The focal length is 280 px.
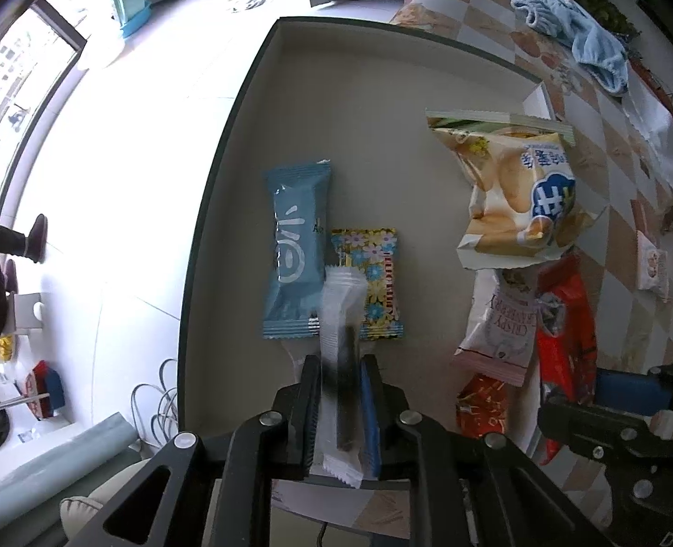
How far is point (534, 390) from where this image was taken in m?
0.14

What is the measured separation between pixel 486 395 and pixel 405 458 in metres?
0.11

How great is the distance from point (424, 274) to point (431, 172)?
69 millimetres

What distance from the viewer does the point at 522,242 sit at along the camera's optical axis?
11.0 cm

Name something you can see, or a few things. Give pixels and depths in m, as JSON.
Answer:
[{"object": "grey tray", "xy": [235, 173], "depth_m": 0.172}]

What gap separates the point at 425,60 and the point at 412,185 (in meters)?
0.12

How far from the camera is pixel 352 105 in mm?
177

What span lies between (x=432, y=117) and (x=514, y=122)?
0.05 m

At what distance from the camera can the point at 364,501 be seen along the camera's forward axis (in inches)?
5.90

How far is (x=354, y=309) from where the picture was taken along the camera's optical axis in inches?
4.56

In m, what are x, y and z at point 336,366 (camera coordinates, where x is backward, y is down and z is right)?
(-0.111, 0.038, 0.000)

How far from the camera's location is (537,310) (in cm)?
13.7

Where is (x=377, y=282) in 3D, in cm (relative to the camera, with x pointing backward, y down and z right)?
(-15.4, 0.5, 2.3)

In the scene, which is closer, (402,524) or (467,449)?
(467,449)

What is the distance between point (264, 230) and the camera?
16.8cm

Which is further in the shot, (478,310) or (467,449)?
(478,310)

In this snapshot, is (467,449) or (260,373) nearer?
(467,449)

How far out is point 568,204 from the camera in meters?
0.10
